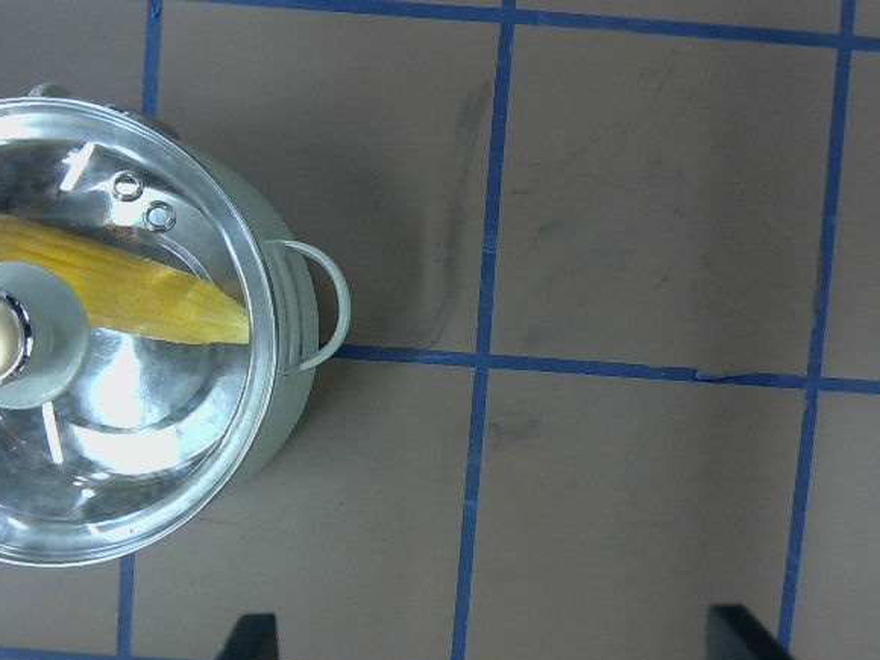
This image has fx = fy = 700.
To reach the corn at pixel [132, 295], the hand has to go left.
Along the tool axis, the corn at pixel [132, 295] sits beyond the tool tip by 10 in.
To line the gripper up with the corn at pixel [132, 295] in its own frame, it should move 7 in left and 3 in up.
